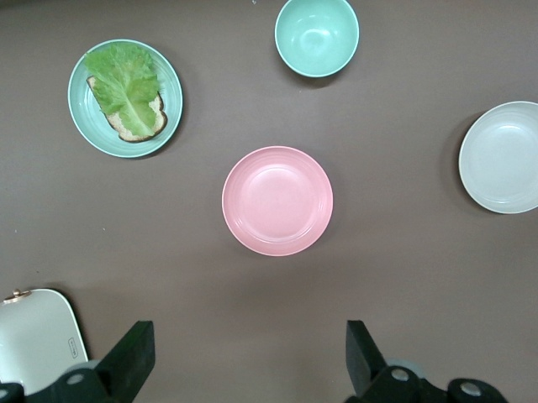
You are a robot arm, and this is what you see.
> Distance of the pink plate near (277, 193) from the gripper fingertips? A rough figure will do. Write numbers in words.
Forty-four centimetres
